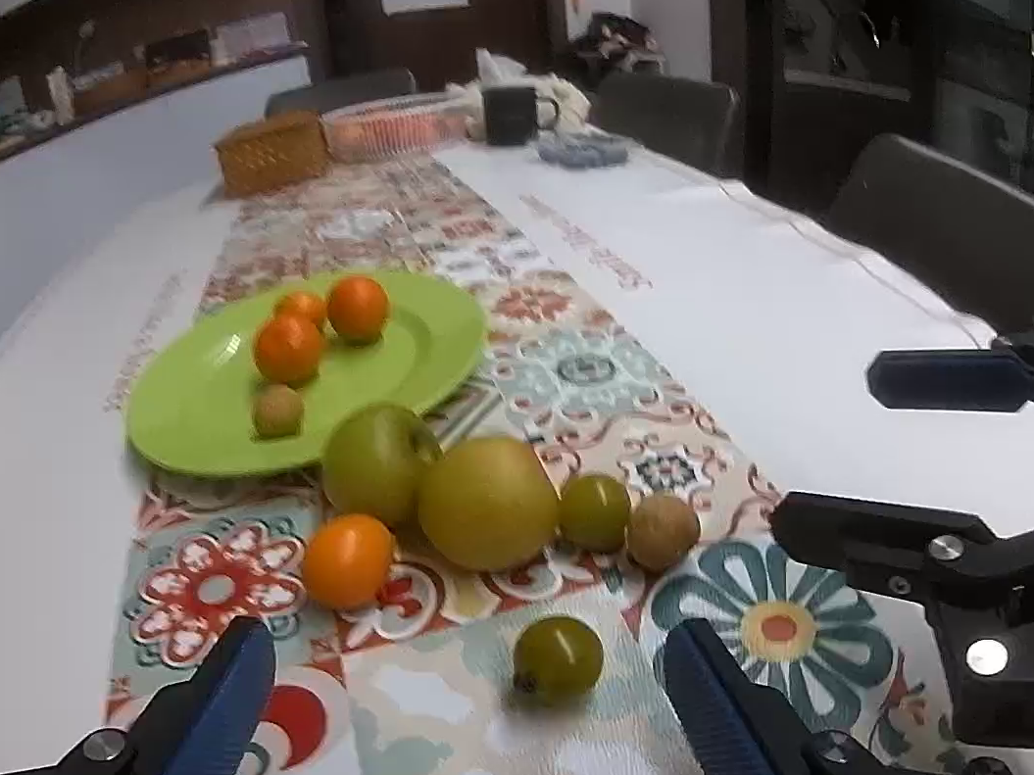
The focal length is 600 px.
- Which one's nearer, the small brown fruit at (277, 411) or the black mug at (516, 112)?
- The small brown fruit
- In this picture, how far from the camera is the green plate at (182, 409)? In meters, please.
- About 0.331 m
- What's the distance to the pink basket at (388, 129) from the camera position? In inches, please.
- About 33.3 in
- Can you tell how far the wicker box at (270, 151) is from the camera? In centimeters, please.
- About 78.3 cm
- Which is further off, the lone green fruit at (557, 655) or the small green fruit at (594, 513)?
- The small green fruit
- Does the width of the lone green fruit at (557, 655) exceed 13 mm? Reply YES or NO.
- YES
